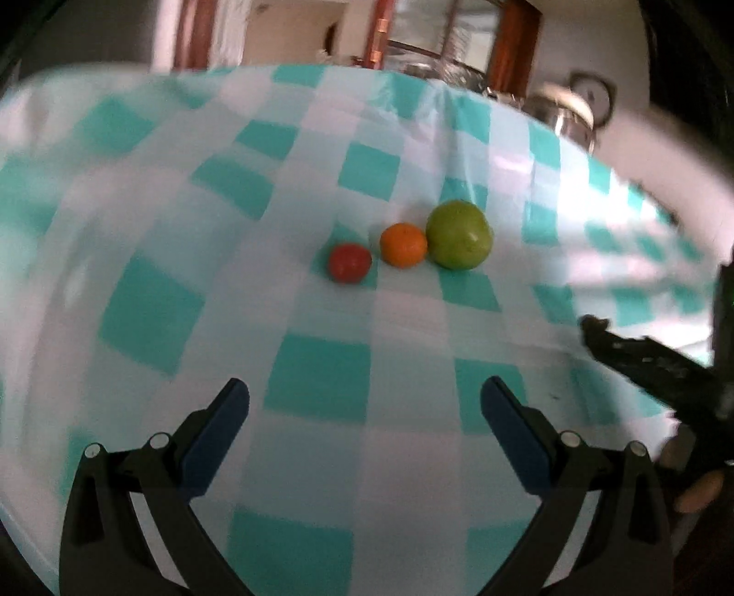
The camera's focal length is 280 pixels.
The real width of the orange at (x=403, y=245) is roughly 0.039 meters.
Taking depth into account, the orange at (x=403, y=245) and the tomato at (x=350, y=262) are 0.051 meters apart.
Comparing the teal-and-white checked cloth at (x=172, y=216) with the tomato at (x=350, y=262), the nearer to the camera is the teal-and-white checked cloth.
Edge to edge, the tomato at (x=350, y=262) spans 0.032 meters.
